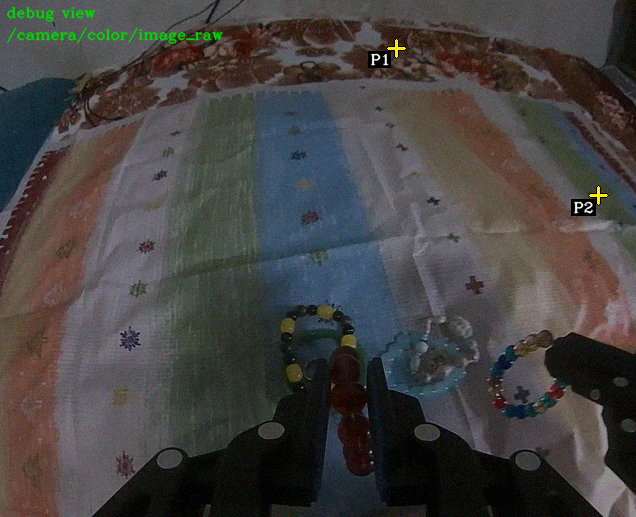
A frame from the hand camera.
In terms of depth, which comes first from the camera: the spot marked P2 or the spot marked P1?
The spot marked P2

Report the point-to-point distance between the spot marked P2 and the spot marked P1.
Approximately 0.537 m

